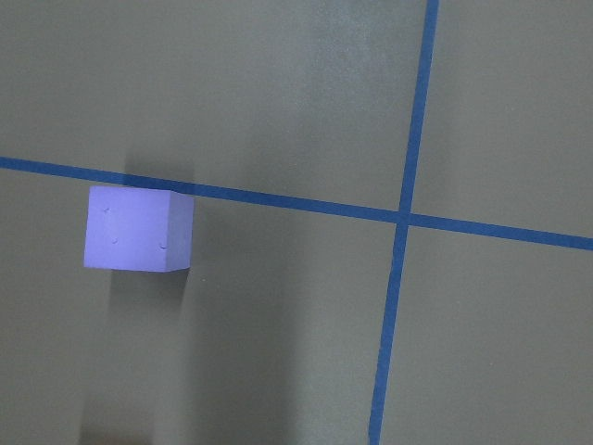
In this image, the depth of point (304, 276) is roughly 367 millimeters.
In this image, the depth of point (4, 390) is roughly 371 millimeters.
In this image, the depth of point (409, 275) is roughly 363 millimeters.
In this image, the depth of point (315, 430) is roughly 361 millimeters.
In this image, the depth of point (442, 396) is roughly 359 millimeters.
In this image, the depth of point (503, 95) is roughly 366 millimeters.
